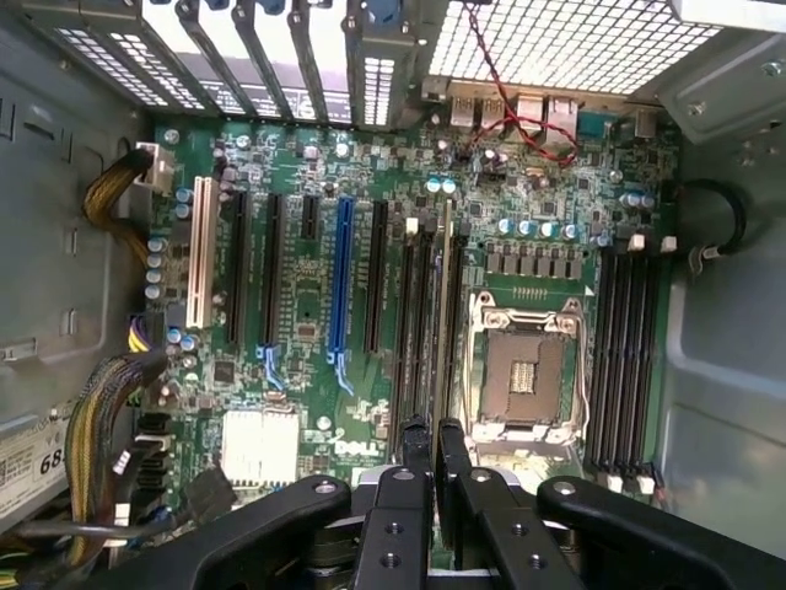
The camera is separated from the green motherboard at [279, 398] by 11.5 inches.
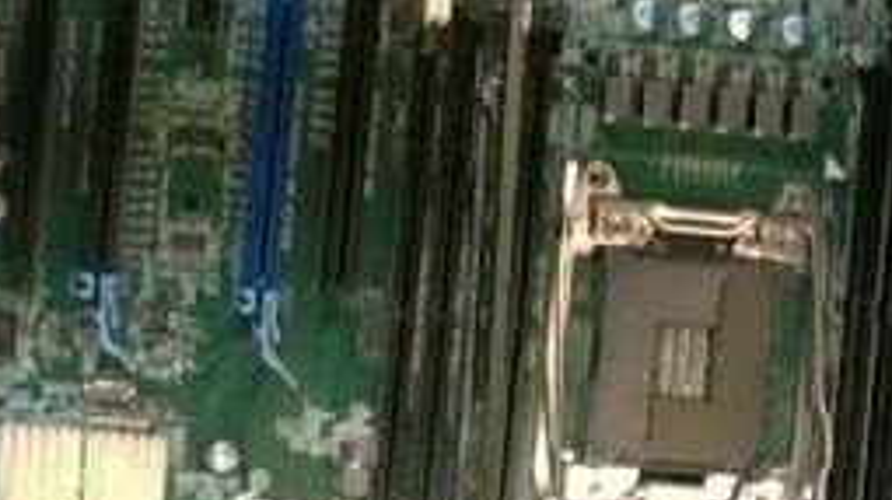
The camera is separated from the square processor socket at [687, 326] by 14.7 inches.
